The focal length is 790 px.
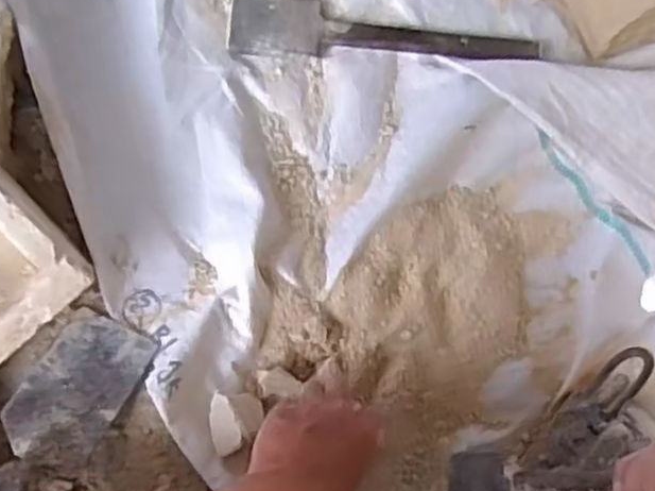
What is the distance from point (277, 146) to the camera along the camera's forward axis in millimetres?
691

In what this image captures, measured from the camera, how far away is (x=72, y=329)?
0.61 meters

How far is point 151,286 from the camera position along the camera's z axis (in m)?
0.64

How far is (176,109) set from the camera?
0.68m

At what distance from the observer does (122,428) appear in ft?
1.96

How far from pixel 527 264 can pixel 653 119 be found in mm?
169

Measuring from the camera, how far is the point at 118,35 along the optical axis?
690 mm

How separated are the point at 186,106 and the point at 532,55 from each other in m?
0.31

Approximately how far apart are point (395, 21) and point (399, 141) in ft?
0.36

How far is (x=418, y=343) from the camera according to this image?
0.65m

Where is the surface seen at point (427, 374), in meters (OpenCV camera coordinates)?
(0.083, 0.107, 0.641)

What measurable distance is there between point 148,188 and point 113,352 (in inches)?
5.60

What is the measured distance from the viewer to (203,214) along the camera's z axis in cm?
66.1

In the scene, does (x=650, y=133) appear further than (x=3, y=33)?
Yes

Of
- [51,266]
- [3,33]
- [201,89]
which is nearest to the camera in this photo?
[51,266]

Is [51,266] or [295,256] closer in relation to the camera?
[51,266]

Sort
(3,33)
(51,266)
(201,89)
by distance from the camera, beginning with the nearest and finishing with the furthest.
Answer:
(51,266) < (3,33) < (201,89)

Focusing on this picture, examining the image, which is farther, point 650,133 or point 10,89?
point 650,133

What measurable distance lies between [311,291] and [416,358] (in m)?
0.10

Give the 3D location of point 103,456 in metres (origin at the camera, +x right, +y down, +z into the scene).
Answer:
(-0.171, 0.162, 0.594)

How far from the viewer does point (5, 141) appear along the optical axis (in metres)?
0.64

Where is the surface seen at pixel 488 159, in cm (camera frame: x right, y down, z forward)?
(14.2, -7.3, 70.1)

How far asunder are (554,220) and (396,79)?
0.614 feet
